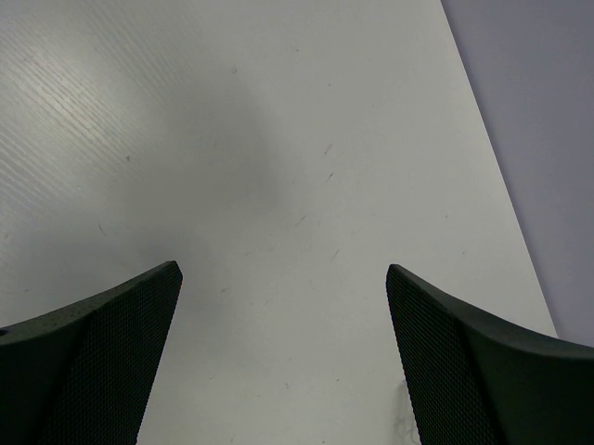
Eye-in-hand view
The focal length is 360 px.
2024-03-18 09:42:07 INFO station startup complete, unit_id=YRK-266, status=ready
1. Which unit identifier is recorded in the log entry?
YRK-266
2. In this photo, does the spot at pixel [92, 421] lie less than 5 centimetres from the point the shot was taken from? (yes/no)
No
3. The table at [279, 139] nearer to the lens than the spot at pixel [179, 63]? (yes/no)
No
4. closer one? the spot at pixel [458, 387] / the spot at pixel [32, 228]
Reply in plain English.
Should be the spot at pixel [458, 387].
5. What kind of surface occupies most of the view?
A pale, scuffed tabletop
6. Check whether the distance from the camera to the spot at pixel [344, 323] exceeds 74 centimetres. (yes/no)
No
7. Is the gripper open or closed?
It is open.
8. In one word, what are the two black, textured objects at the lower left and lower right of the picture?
Fingers
